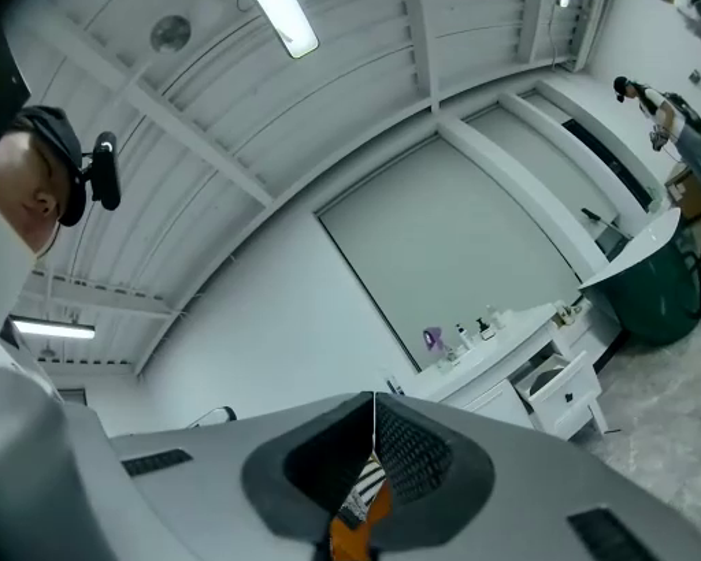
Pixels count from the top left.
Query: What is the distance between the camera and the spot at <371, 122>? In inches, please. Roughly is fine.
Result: 68in
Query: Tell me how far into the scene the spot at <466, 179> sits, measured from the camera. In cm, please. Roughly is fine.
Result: 159cm
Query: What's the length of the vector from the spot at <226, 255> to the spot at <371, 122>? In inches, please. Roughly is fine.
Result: 76in
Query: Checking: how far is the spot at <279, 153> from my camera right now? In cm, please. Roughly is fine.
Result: 167cm
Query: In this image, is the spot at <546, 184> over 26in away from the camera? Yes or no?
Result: yes
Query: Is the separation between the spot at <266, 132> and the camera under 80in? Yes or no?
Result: yes
